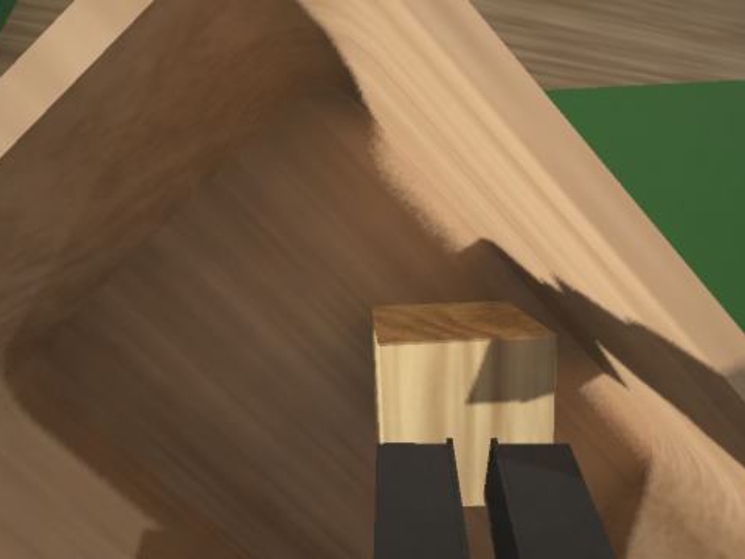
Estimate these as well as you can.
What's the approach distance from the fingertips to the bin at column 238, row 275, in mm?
roughly 63 mm
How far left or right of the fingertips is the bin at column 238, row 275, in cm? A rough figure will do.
left 6 cm
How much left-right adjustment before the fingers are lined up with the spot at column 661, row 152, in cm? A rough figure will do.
right 7 cm
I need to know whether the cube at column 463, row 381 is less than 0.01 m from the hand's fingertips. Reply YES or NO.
NO
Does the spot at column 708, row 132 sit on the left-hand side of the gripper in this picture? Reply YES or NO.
NO
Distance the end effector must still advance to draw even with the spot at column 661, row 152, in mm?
roughly 86 mm
